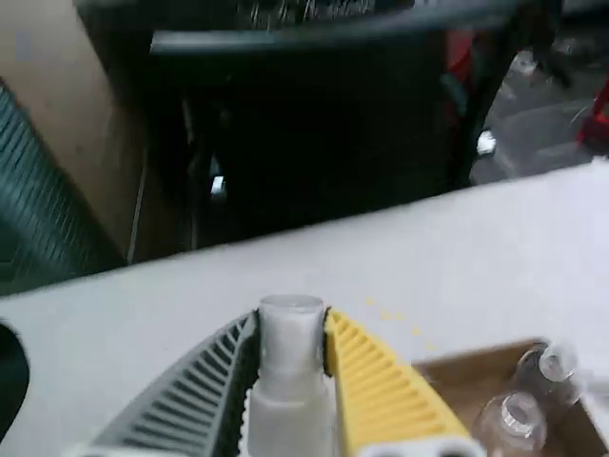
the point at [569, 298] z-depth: 39 centimetres
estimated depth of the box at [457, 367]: 33 centimetres
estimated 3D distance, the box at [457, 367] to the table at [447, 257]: 14 centimetres
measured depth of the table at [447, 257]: 44 centimetres
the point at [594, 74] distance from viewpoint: 169 centimetres
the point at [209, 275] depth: 47 centimetres
